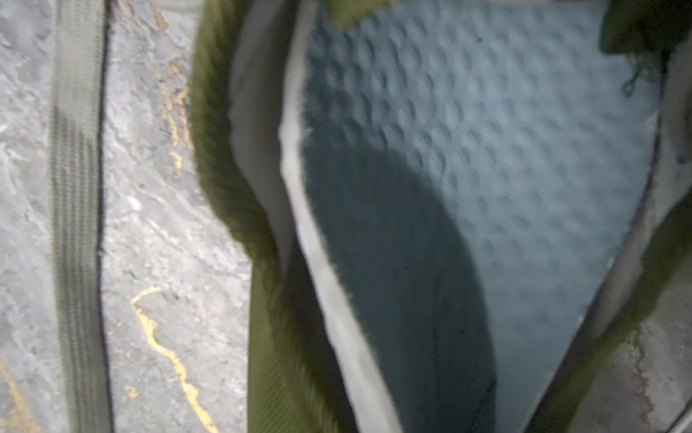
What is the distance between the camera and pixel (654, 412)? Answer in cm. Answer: 16 centimeters.
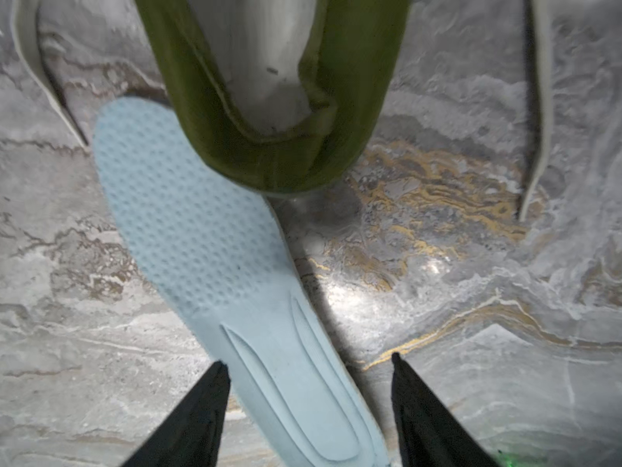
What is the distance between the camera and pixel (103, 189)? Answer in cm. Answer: 14 centimeters.
